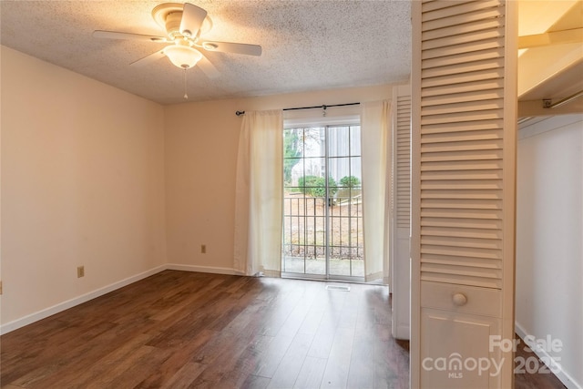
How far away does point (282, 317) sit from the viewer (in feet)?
8.67

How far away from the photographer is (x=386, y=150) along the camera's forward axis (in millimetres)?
3307

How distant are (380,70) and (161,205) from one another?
11.1 ft

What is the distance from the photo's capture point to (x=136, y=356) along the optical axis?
2.05m

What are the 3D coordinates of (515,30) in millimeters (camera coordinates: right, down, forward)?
(693, -508, 887)

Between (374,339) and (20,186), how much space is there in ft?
10.7

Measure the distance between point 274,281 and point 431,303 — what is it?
2800 mm

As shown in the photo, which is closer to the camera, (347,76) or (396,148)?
(396,148)

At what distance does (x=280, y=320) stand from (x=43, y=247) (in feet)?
7.55

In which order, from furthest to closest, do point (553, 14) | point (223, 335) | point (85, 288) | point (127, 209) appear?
point (127, 209)
point (85, 288)
point (223, 335)
point (553, 14)

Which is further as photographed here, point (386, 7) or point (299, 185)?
point (299, 185)

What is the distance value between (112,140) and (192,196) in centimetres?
120

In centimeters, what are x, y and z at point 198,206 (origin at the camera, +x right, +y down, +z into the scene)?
(-133, 17, 407)

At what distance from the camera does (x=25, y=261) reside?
99.5 inches

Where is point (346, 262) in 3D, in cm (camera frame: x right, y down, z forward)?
(71, 88, 368)

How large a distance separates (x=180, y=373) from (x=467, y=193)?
197cm

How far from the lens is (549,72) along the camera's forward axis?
5.22ft

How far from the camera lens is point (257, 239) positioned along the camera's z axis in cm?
376

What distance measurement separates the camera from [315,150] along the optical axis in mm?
3727

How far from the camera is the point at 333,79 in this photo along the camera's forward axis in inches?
127

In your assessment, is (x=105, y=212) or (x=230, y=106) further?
(x=230, y=106)

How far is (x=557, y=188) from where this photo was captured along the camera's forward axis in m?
1.77

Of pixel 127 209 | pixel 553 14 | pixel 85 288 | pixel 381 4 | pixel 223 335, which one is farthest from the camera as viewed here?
pixel 127 209
